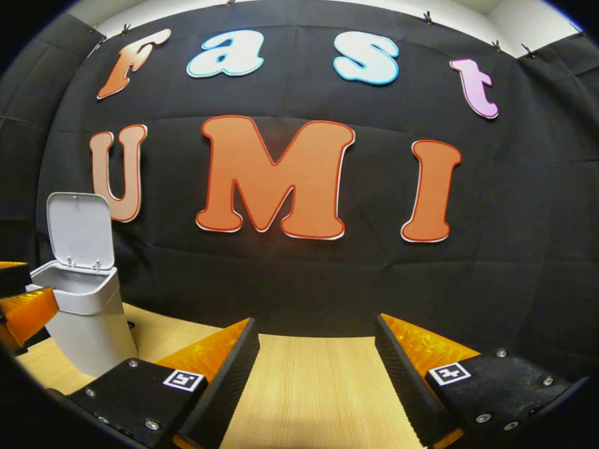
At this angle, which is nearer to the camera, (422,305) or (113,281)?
(113,281)

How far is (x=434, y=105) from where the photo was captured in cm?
49.9

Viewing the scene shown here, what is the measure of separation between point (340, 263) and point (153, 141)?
61.1 cm

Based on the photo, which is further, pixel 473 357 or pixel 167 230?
pixel 167 230

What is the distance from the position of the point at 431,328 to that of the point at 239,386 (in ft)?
2.444

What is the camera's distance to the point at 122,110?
1.622ft

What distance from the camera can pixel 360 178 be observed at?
531 mm

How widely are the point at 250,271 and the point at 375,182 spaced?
1.282ft

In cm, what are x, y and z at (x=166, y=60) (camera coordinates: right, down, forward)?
(-41.9, -56.4, 48.1)

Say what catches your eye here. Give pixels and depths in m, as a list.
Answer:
- marker (449,374): 0.059 m

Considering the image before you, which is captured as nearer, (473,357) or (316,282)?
(473,357)

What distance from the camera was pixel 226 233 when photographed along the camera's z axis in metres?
0.556

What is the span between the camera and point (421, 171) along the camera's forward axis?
0.529 m

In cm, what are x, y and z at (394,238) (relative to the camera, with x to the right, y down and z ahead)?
(23.4, 4.1, 55.7)

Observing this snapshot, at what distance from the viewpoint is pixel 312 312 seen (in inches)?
23.77

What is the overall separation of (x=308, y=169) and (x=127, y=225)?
53.9cm

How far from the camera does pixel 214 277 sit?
0.586m

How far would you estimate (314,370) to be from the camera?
1.612 feet
